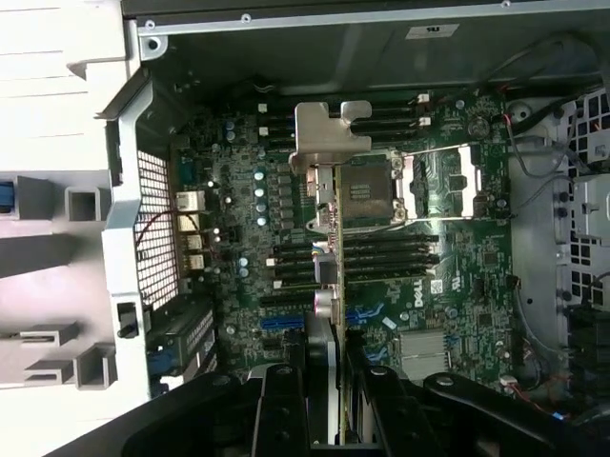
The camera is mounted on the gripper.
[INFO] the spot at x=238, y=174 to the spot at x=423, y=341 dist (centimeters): 23.2
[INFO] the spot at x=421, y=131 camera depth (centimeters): 33.8
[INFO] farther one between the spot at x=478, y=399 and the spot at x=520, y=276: spot at x=520, y=276
